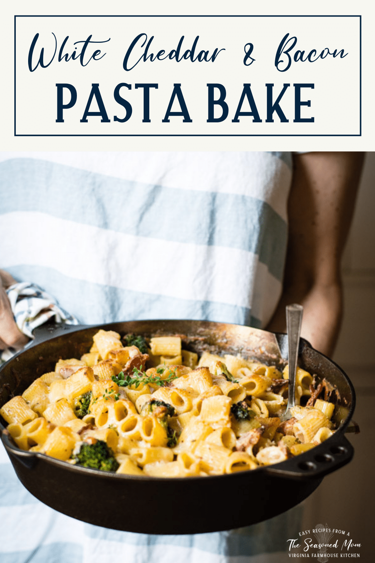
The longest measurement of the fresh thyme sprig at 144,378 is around 0.06 m.
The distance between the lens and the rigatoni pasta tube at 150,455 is 0.65 m.
